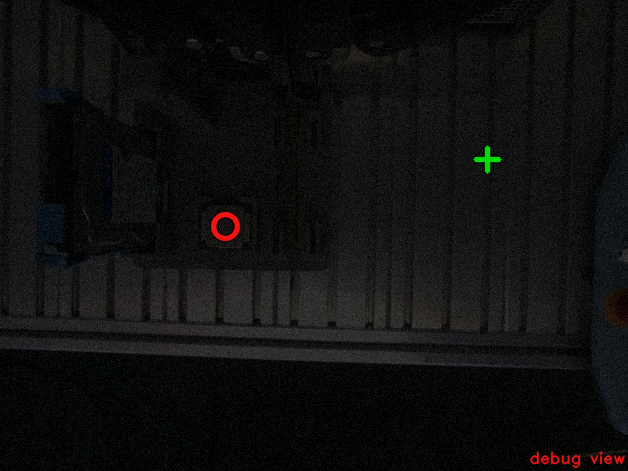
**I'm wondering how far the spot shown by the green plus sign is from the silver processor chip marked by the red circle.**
277 millimeters

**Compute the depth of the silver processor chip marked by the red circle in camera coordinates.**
388 millimeters

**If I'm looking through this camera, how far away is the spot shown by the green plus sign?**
398 millimeters

